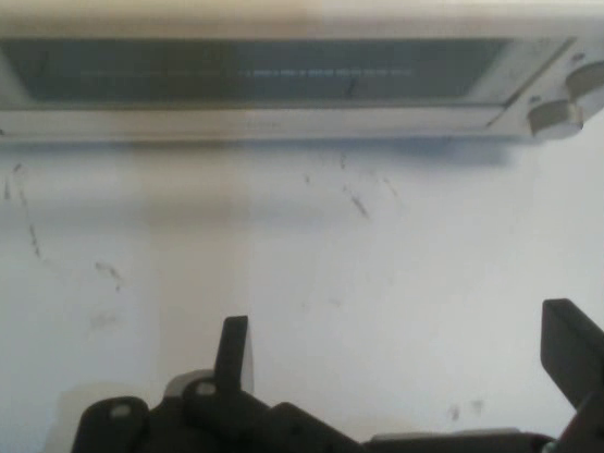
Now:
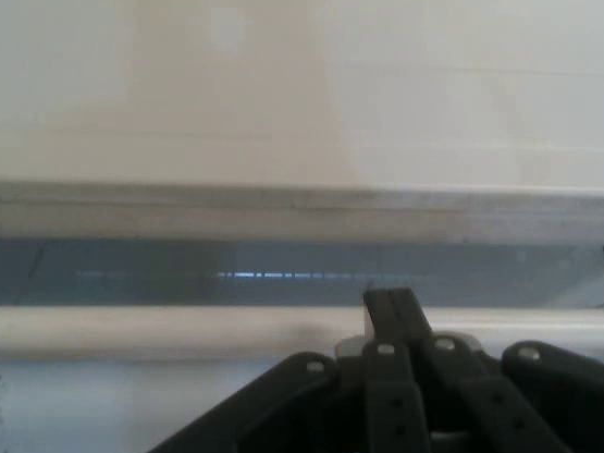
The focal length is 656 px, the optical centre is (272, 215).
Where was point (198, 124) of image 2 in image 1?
out of view
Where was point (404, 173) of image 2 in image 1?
out of view
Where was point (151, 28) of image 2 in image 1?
out of view
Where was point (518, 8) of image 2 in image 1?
out of view
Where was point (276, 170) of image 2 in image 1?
out of view
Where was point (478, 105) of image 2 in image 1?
out of view
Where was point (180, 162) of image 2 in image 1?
out of view
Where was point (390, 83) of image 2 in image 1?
out of view
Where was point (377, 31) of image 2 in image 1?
out of view
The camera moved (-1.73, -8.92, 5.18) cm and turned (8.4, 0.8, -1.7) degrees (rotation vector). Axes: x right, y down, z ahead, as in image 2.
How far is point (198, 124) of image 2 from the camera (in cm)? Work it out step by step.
Same point in image 1: out of view, so can't triangulate
Depth ~ 25.1 cm
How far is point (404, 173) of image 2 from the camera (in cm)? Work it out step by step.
Same point in image 1: out of view, so can't triangulate
Depth ~ 25.2 cm
